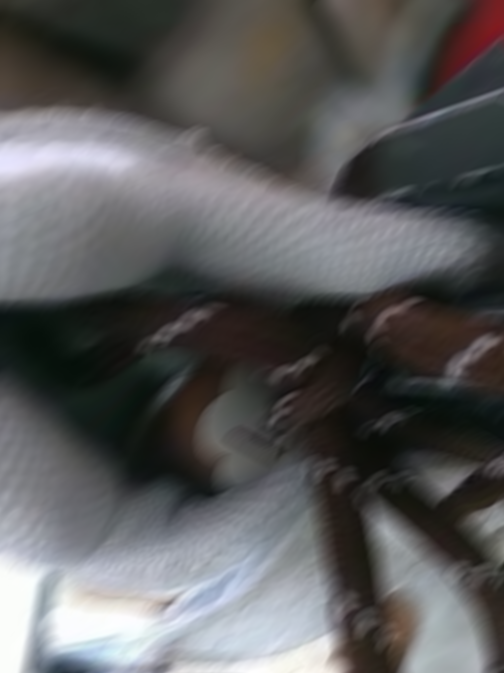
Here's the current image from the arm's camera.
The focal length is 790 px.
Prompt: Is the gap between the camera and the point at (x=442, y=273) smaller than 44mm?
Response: Nope.

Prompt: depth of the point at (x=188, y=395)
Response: 80mm.

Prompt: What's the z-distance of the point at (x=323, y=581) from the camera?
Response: 87mm.

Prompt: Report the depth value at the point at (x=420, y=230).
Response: 67mm.

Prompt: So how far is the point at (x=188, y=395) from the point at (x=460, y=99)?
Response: 38mm.

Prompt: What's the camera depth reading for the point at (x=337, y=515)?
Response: 72mm.

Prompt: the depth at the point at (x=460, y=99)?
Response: 66mm.

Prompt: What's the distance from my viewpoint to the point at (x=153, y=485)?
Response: 77mm.

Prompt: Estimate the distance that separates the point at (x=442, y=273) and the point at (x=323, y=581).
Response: 39mm.

